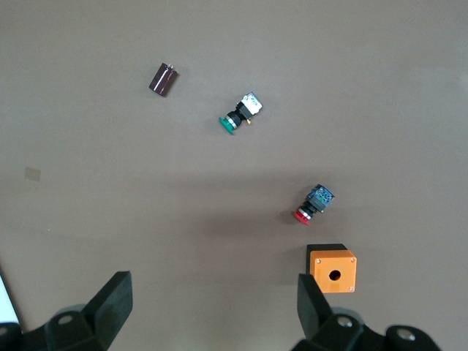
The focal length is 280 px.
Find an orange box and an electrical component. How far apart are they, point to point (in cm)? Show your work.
Orange box: at (332, 263), depth ≈ 52.0 cm
Electrical component: at (249, 106), depth ≈ 50.2 cm
Offset across the image ≈ 32.4 cm
Depth offset = 52.0 − 50.2 = 1.8 cm
Distance = √(offset across the image² + depth offset²) = √(32.4² + 1.8²) = 32.4 cm
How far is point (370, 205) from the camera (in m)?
0.56
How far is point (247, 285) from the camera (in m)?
0.59
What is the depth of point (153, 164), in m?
0.55
